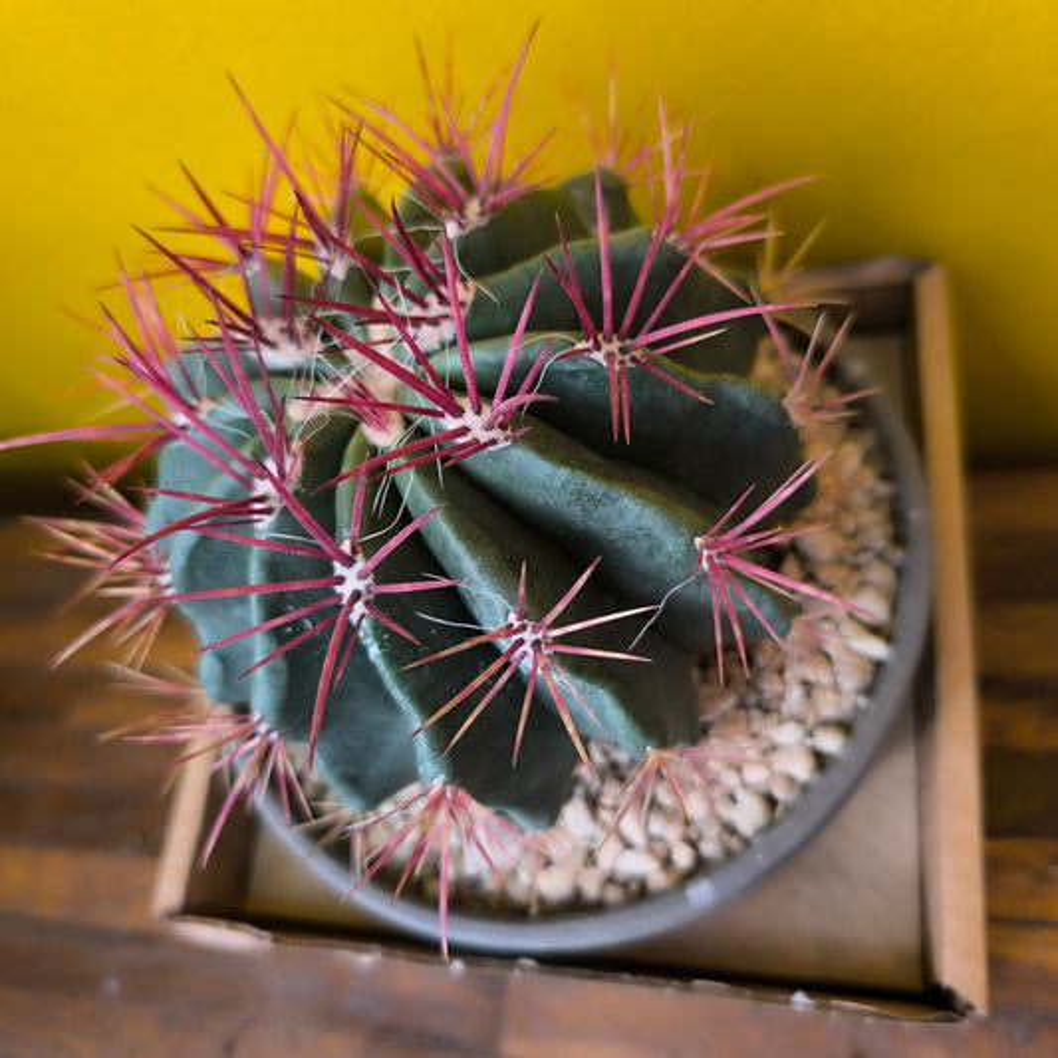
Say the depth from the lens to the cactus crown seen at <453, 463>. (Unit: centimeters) 25.3 centimetres or so.
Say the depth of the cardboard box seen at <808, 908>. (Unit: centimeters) 33.5 centimetres or so.
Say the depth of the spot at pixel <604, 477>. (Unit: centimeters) 25.2 centimetres or so.
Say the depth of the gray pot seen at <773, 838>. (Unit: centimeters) 30.4 centimetres or so.
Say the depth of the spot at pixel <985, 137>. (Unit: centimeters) 31.8 centimetres or so.
